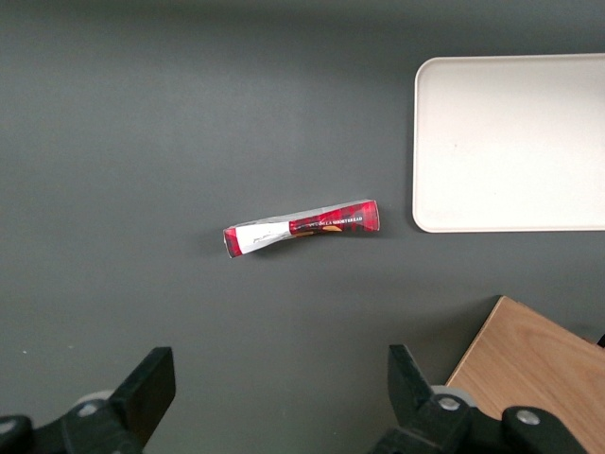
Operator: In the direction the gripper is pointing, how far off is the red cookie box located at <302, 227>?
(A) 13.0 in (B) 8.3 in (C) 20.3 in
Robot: A
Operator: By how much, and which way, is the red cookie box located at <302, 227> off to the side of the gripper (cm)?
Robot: Right: 1.1 cm.
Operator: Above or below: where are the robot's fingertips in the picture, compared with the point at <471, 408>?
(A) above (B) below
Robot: A
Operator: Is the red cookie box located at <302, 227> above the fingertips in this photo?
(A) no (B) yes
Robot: B
